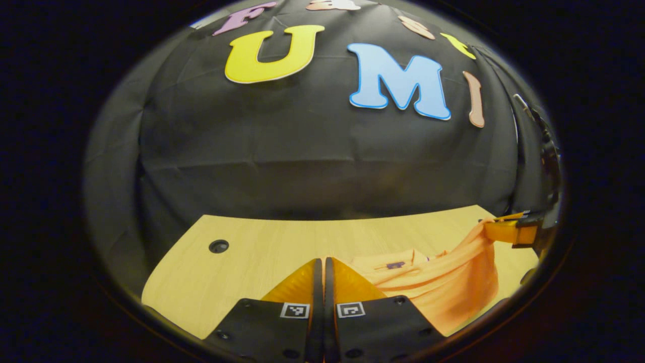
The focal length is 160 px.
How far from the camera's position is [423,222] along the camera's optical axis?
42.9 cm

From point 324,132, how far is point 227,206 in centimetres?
43.9

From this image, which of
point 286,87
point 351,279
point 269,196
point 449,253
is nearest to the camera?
point 351,279

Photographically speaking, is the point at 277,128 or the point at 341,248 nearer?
the point at 341,248

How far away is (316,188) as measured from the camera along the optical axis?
48.7 centimetres

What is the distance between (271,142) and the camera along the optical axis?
1.440 feet

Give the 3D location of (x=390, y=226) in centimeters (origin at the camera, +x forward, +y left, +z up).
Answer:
(42.9, -20.0, -13.4)

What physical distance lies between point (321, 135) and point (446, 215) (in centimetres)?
54.1

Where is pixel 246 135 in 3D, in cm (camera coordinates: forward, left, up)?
(42.8, 23.0, 17.1)

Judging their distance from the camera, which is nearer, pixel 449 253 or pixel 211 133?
pixel 449 253

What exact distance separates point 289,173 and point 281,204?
4.72 inches

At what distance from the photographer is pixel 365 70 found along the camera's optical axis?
36.0 centimetres

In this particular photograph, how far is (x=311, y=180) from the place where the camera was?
1.569 ft

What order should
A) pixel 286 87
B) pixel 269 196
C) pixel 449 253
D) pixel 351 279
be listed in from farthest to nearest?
pixel 269 196, pixel 286 87, pixel 449 253, pixel 351 279

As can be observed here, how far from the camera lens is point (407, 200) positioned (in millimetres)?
506

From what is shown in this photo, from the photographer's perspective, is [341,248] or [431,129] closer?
[341,248]

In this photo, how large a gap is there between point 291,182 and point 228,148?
24.3 cm

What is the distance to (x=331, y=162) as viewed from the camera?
1.515ft

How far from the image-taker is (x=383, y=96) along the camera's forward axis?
0.391m

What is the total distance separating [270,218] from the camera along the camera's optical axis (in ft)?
1.704

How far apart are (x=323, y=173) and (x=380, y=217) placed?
0.870 feet

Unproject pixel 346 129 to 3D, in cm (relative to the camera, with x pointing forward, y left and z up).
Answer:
(43.1, -7.0, 18.3)

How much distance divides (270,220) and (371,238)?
29.4 centimetres
